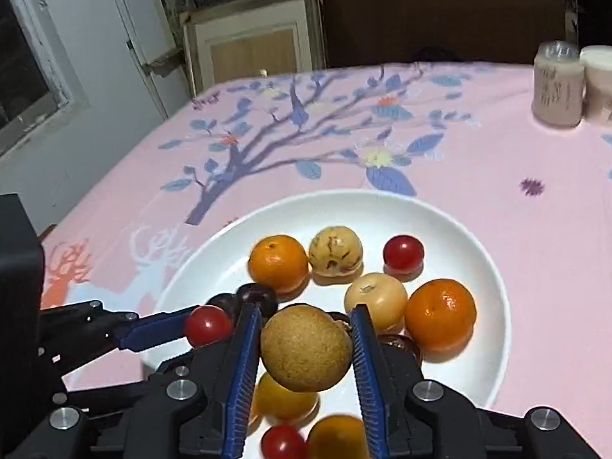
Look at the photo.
The breadth of the round brownish fruit is about 2.8 centimeters.
The picture puts the round brownish fruit at a depth of 10.7 centimeters.
